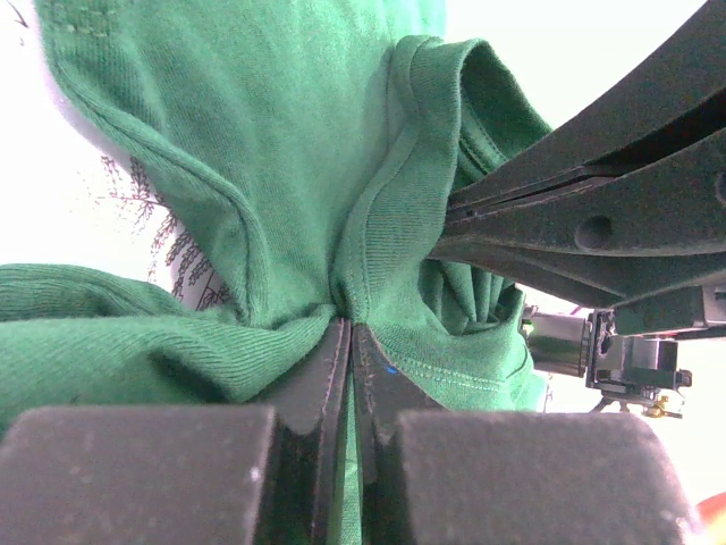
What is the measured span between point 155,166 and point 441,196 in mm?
91

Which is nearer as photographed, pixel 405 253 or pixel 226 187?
pixel 226 187

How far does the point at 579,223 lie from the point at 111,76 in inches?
4.31

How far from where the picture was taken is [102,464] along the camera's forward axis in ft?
0.102

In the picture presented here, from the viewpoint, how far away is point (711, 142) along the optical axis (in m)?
0.084

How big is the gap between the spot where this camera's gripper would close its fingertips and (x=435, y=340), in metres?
0.038

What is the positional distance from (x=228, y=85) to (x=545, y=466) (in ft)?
0.335

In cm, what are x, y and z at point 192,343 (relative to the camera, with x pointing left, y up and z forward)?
(2.5, -1.0, 6.9)

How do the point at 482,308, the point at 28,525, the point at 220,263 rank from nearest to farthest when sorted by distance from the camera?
the point at 28,525 < the point at 220,263 < the point at 482,308

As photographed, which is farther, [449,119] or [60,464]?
[449,119]

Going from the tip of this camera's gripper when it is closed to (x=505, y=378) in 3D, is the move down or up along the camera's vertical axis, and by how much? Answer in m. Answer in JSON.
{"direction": "down", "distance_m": 0.023}

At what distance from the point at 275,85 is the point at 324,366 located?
74 mm

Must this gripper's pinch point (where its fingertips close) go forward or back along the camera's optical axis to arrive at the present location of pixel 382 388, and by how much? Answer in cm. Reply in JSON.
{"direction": "back", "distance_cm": 6.2}

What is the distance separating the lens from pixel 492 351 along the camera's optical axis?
17.7cm

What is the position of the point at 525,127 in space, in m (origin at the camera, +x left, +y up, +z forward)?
(-0.068, 0.059, 0.175)

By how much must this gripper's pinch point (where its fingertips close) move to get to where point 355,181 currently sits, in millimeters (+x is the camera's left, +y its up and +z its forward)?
(-2, 52, 9)

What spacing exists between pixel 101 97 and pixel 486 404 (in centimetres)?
15.2

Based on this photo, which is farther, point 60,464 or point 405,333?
point 405,333

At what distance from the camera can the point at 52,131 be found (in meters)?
0.073

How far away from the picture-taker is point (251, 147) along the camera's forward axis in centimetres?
11.1

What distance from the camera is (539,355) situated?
453 mm

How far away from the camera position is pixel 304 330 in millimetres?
104

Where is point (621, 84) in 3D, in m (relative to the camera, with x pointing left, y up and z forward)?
(-0.065, 0.046, 0.106)

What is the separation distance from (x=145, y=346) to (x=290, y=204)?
0.068 m

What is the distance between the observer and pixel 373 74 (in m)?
0.165

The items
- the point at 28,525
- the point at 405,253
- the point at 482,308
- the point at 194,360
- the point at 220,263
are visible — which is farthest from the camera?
the point at 482,308

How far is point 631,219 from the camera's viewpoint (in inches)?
3.94
